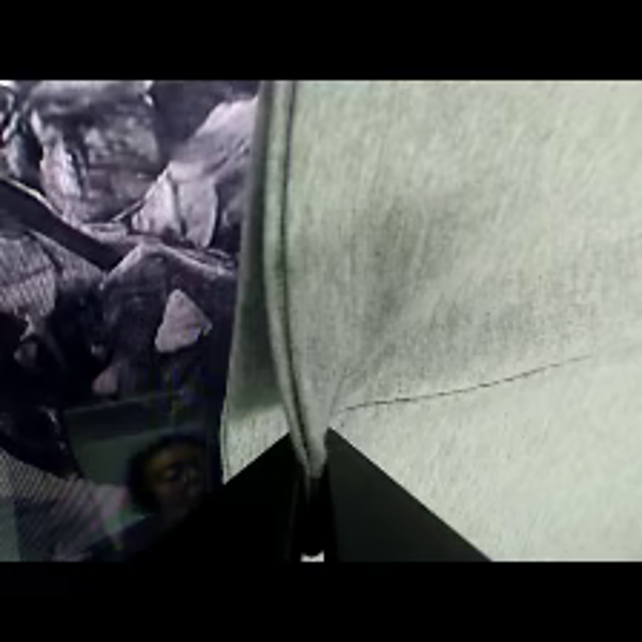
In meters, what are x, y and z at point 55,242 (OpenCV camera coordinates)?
(-0.058, -0.022, 0.164)

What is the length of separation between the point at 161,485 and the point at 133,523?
0.056 feet

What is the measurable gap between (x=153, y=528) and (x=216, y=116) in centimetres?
14.1

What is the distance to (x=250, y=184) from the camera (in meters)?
0.178

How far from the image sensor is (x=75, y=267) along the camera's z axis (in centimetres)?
17.0

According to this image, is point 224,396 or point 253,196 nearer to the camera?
point 253,196

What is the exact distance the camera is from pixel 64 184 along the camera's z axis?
0.517 feet

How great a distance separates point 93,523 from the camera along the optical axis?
0.722ft

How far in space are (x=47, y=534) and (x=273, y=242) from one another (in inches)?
4.56

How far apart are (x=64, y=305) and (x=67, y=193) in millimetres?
30

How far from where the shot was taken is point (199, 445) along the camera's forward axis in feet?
0.725

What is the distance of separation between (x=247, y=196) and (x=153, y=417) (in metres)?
0.073

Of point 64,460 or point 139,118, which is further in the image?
point 64,460

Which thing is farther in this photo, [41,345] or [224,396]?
[224,396]

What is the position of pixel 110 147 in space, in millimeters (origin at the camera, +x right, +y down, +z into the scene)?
(-44, -42, 158)

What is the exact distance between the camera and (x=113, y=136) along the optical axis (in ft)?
0.514

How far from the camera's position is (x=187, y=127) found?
16.3 centimetres

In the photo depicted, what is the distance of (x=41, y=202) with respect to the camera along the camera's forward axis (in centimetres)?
15.7

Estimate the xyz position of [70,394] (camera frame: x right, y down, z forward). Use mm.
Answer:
(-63, 17, 189)

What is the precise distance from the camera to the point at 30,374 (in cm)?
18.0
